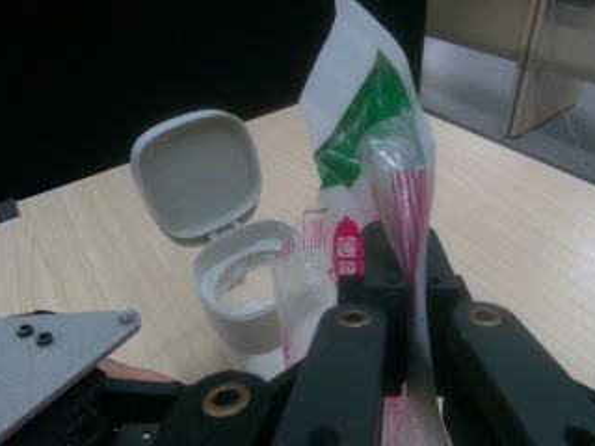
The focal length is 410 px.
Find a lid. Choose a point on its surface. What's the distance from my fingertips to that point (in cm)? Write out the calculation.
Where the fingertips would meet: at (388, 246), depth ≈ 11.2 cm
Lid: at (194, 158), depth ≈ 24.3 cm
Ahead = object depth − fingertip depth = 24.3 − 11.2 = 13.1 cm
Right of the fingertips ≈ -10.6 cm
Down from the fingertips ≈ -4.5 cm
Total distance = √(ahead² + right² + down²) = √(13.1² + (-10.6)² + (-4.5)²) = 17.4 cm
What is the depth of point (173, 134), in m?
0.23
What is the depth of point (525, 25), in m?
1.46
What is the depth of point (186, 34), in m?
0.62
